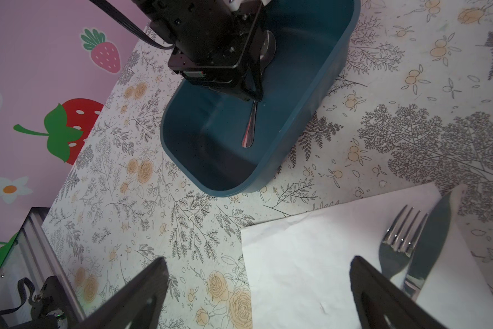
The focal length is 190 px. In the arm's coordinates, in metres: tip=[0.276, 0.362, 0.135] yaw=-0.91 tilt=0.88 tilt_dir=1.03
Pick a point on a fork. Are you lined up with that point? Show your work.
Fork: at (401, 238)
Going straight down, the gripper lands at: (301, 249)
Error right in the picture ≈ 0.090 m
Error up in the picture ≈ 0.011 m
Picture right, in the arm's axes = (cos(yaw), sin(yaw)) = (cos(-0.91), sin(-0.91)) = (0.614, -0.790)
Picture up, in the arm's axes = (-sin(yaw), cos(yaw)) = (0.790, 0.614)
Move = error right · picture right + error up · picture up = 0.090 · (0.614, -0.790) + 0.011 · (0.790, 0.614) = (0.064, -0.064) m
Target = tip + move = (0.276, 0.362) + (0.064, -0.064) = (0.340, 0.298) m
Length of the move = √(0.064² + (-0.064)²) = 0.091 m
Lined up (within 0.02 m)? 0.091 ≥ 0.02, so no
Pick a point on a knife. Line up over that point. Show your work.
Knife: at (434, 232)
Going straight down, the gripper lands at: (301, 249)
Error right in the picture ≈ 0.115 m
Error up in the picture ≈ 0.016 m
Picture right, in the arm's axes = (cos(yaw), sin(yaw)) = (cos(-0.91), sin(-0.91)) = (0.614, -0.790)
Picture up, in the arm's axes = (-sin(yaw), cos(yaw)) = (0.790, 0.614)
Move = error right · picture right + error up · picture up = 0.115 · (0.614, -0.790) + 0.016 · (0.790, 0.614) = (0.083, -0.081) m
Target = tip + move = (0.276, 0.362) + (0.083, -0.081) = (0.359, 0.281) m
Length of the move = √(0.083² + (-0.081)²) = 0.116 m
Lined up already (within 0.02 m)? 0.116 ≥ 0.02, so no
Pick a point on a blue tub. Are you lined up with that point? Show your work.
Blue tub: at (205, 118)
Going straight down, the gripper lands at: (301, 249)
Error right in the picture ≈ -0.130 m
Error up in the picture ≈ 0.170 m
Picture right, in the arm's axes = (cos(yaw), sin(yaw)) = (cos(-0.91), sin(-0.91)) = (0.614, -0.790)
Picture up, in the arm's axes = (-sin(yaw), cos(yaw)) = (0.790, 0.614)
Move = error right · picture right + error up · picture up = -0.130 · (0.614, -0.790) + 0.170 · (0.790, 0.614) = (0.054, 0.207) m
Target = tip + move = (0.276, 0.362) + (0.054, 0.207) = (0.330, 0.569) m
Length of the move = √(0.054² + 0.207²) = 0.214 m
Lined up (within 0.02 m)? 0.214 ≥ 0.02, so no
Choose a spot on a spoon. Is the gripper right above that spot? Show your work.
Spoon: at (270, 44)
Going straight down, the gripper lands at: (301, 249)
Error right in the picture ≈ -0.020 m
Error up in the picture ≈ 0.256 m
Picture right, in the arm's axes = (cos(yaw), sin(yaw)) = (cos(-0.91), sin(-0.91)) = (0.614, -0.790)
Picture up, in the arm's axes = (-sin(yaw), cos(yaw)) = (0.790, 0.614)
Move = error right · picture right + error up · picture up = -0.020 · (0.614, -0.790) + 0.256 · (0.790, 0.614) = (0.190, 0.173) m
Target = tip + move = (0.276, 0.362) + (0.190, 0.173) = (0.466, 0.535) m
Length of the move = √(0.190² + 0.173²) = 0.257 m
Lined up (within 0.02 m)? 0.257 ≥ 0.02, so no
